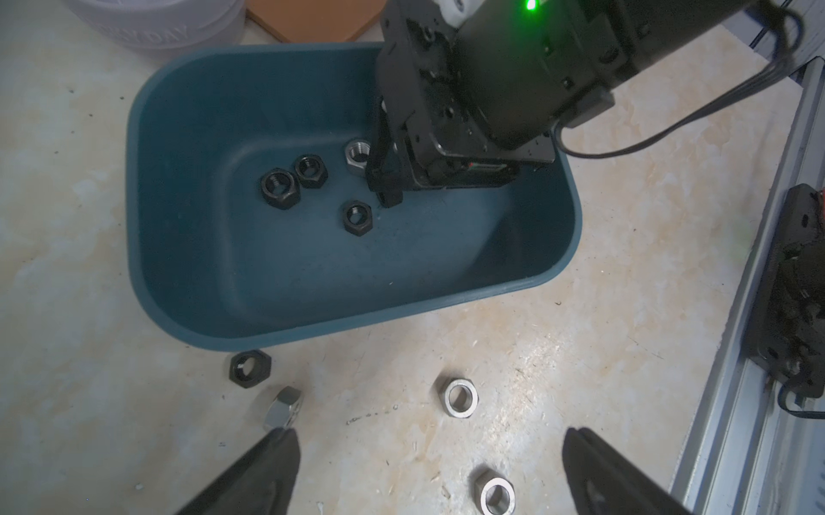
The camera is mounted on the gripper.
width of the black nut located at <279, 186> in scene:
2.5 cm
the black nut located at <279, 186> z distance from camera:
21.2 cm
